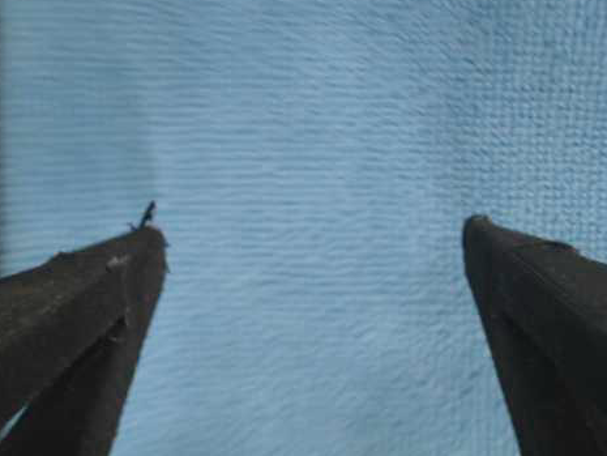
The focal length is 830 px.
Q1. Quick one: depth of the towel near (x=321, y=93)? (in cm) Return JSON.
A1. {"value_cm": 18.2}

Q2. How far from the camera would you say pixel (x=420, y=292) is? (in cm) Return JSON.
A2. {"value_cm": 18.8}

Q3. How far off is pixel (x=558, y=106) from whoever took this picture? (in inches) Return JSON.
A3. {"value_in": 7.1}

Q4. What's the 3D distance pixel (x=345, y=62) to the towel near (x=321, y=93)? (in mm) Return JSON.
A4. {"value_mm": 9}

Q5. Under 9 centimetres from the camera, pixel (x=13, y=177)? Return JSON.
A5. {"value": false}

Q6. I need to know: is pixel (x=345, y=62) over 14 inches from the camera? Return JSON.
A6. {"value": false}

